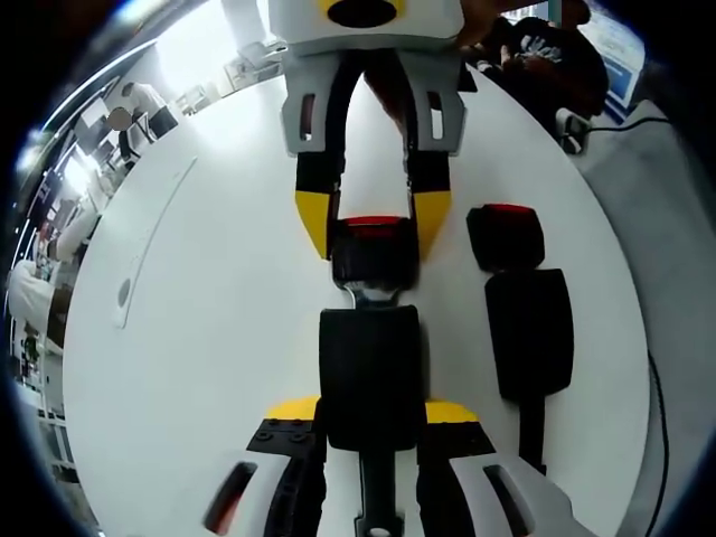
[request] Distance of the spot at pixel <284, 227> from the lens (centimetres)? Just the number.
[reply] 17.4
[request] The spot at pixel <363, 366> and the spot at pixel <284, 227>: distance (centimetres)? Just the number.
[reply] 12.7
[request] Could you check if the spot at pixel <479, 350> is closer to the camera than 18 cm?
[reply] Yes.
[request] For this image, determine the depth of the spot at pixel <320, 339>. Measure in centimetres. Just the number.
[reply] 10.8
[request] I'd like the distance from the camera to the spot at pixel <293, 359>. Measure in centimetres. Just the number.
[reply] 13.4
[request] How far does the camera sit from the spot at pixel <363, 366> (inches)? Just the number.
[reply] 3.9
